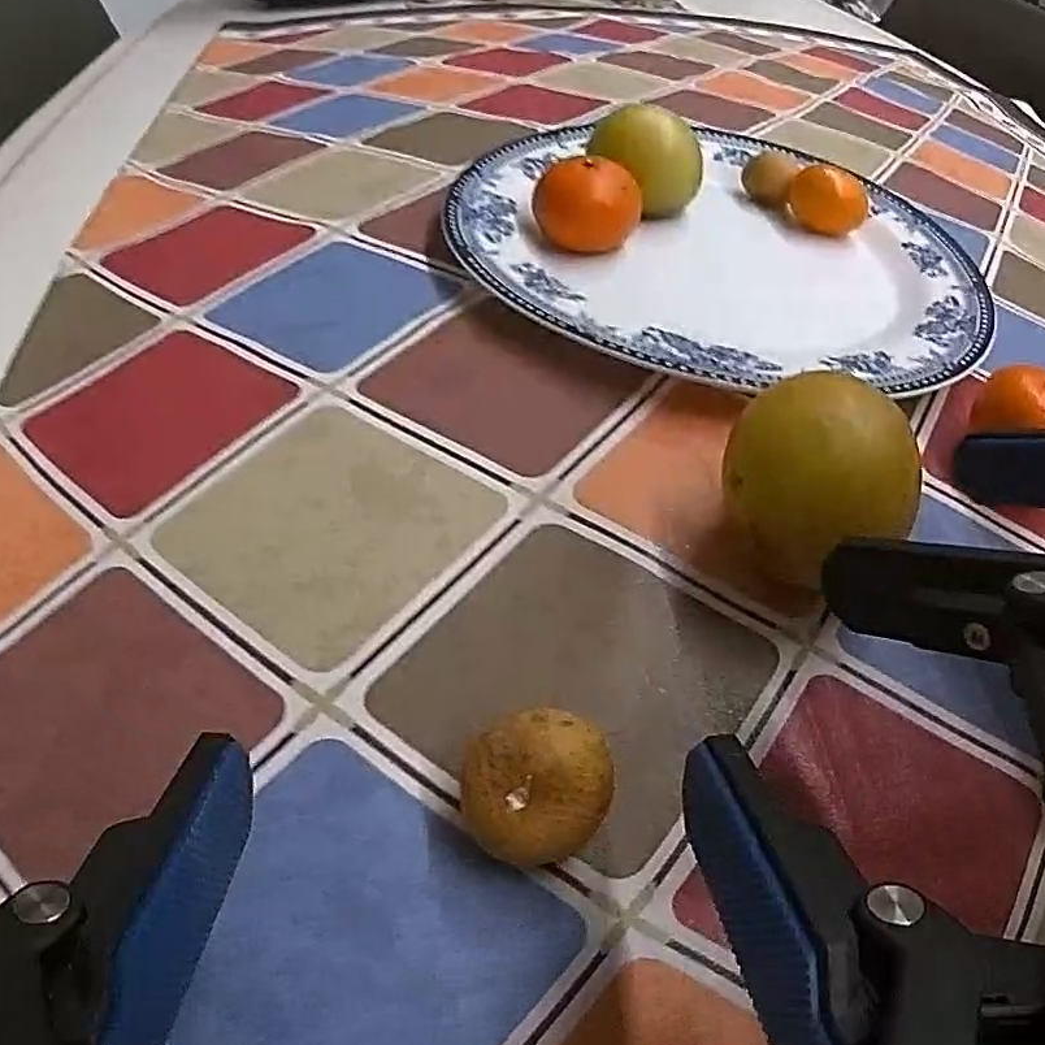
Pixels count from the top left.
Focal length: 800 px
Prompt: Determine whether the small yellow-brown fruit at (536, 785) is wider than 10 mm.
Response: yes

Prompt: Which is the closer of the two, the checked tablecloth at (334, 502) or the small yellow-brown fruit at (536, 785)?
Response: small yellow-brown fruit

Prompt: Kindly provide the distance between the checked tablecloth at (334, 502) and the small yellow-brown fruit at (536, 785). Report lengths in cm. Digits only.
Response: 10.0

